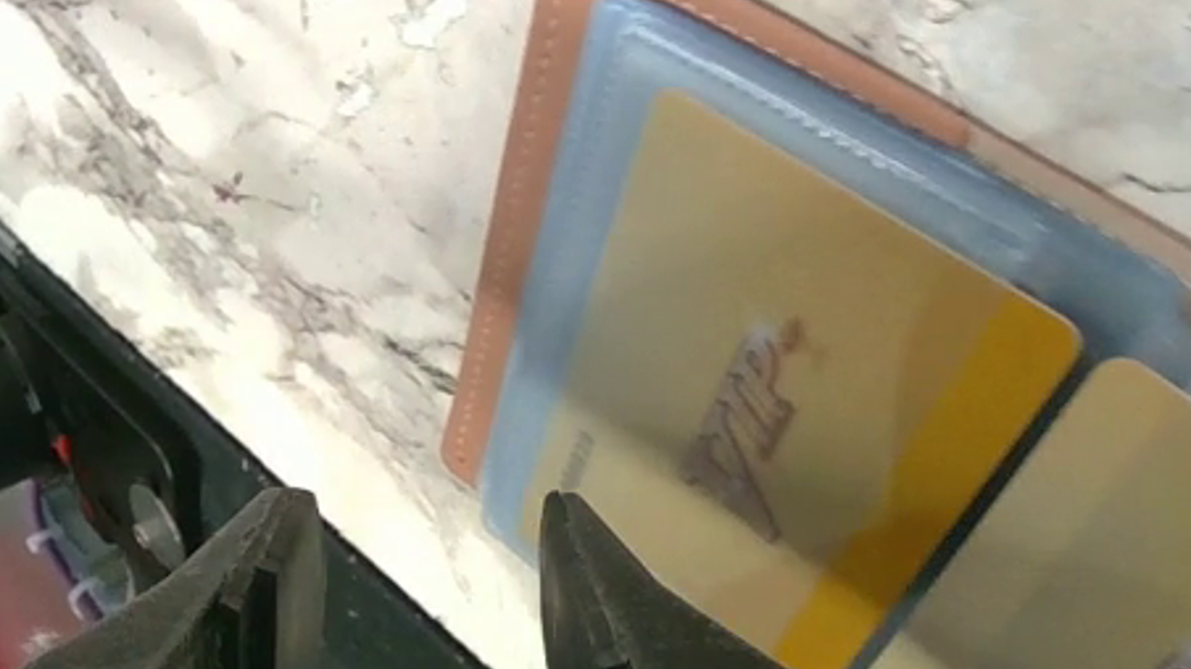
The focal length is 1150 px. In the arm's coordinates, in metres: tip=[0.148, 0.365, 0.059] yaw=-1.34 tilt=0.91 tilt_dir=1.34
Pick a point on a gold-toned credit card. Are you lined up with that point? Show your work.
Gold-toned credit card: at (812, 372)
Spot straight below the gripper: (596, 425)
Gap right in the image ≈ 0.033 m
Gap up in the image ≈ 0.021 m
Image right, in the arm's axes = (cos(yaw), sin(yaw)) = (cos(-1.34), sin(-1.34)) = (0.229, -0.973)
Image up, in the arm's axes = (-sin(yaw), cos(yaw)) = (0.973, 0.229)
Move = gap right × image right + gap up × image up = 0.033 × (0.229, -0.973) + 0.021 × (0.973, 0.229) = (0.028, -0.027) m
New position = tip + move = (0.148, 0.365) + (0.028, -0.027) = (0.176, 0.338) m
Distance to move = √(0.028² + (-0.027)²) = 0.039 m
Lined up (within 0.02 m)? 0.039 ≥ 0.02, so no
